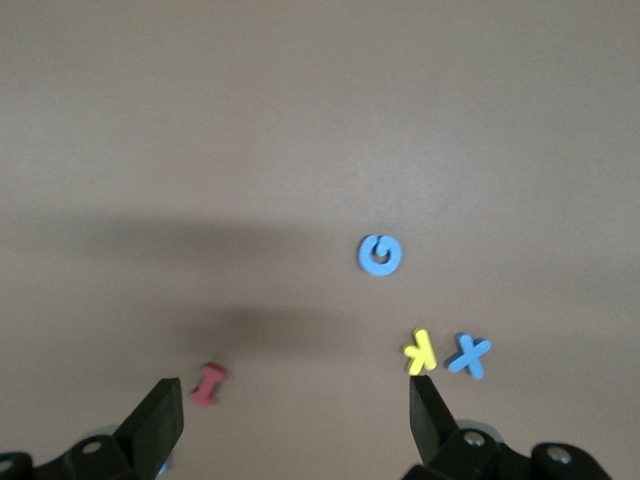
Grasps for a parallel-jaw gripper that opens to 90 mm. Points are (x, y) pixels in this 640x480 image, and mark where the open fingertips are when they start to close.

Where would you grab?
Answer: [[389, 356], [441, 339]]

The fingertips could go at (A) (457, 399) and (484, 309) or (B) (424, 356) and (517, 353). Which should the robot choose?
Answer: A

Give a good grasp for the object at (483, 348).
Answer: [[442, 384], [492, 321]]

